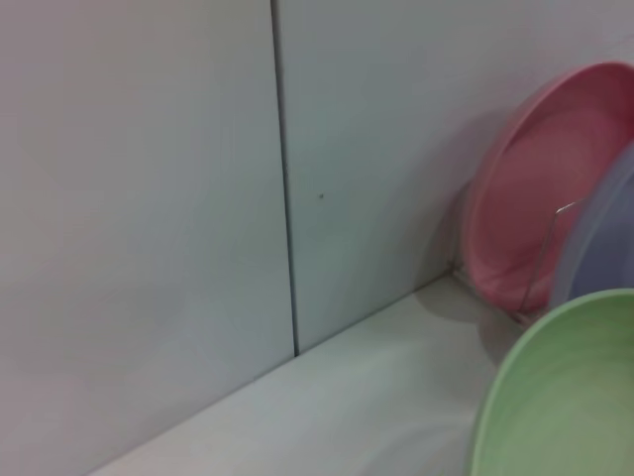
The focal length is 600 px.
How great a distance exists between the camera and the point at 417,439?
414mm

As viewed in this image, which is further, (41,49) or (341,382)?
(341,382)

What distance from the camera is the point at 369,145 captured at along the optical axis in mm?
416

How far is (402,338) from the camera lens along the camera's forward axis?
489 mm

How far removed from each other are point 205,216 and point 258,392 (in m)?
0.158

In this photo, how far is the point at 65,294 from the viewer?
0.329 meters

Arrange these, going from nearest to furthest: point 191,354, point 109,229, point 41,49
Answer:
point 41,49
point 109,229
point 191,354

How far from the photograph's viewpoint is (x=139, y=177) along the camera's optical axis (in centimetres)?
32.3

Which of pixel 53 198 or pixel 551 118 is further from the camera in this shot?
pixel 551 118

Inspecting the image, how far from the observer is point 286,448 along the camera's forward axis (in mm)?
413

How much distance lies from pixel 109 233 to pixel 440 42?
0.247 m

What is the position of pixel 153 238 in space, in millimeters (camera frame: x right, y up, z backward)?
(-90, 1, -346)

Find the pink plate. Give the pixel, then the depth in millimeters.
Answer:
[535, 208], 489 millimeters

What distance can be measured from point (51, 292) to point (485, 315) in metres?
0.339

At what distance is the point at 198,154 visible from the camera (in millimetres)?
338

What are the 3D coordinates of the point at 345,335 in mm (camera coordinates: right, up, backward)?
(28, -78, -494)

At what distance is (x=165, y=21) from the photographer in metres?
0.291

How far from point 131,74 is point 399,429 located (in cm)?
28.8
